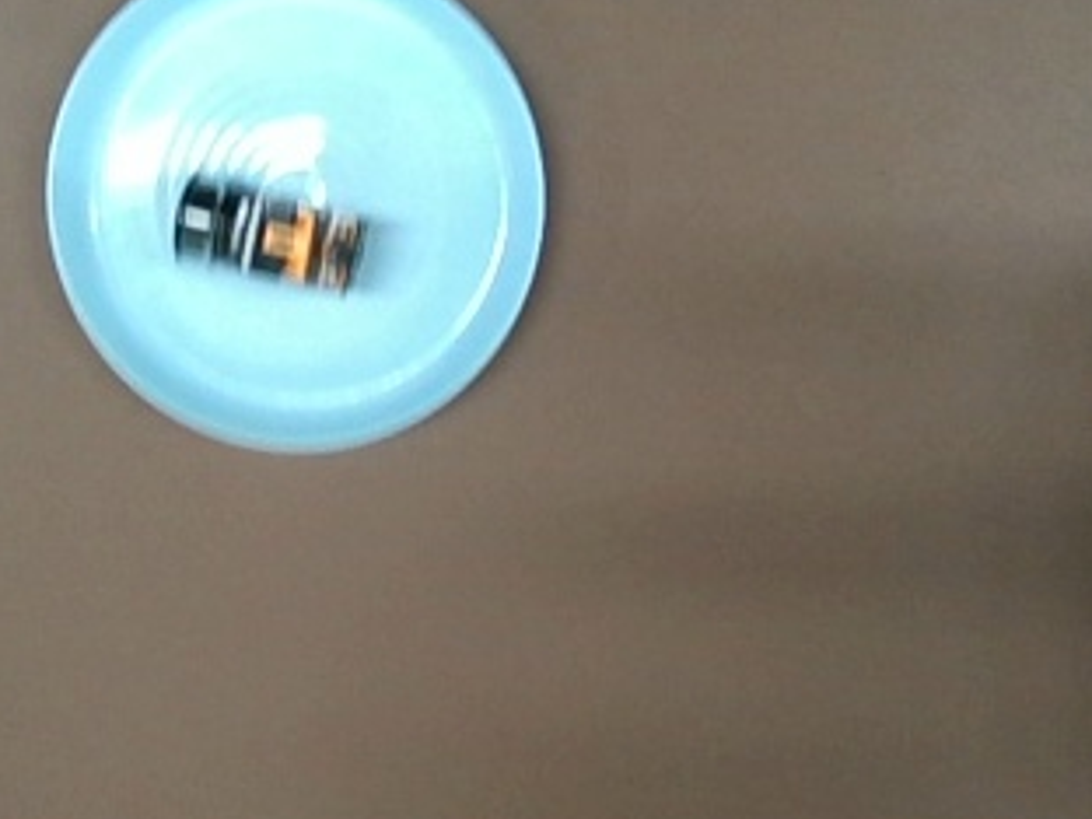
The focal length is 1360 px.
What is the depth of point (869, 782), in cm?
55.9
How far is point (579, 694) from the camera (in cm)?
55.3
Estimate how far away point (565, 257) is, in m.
0.525
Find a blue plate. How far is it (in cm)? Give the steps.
Pixel: (306, 71)
Edges: (50, 196), (544, 196)
Apparent size = 544 - 50 = 494 px
Actual size ≈ 18.5 cm
Distance = focal length × actual size / apparent size = 1360 × 18.5 / 494 = 50.9 cm
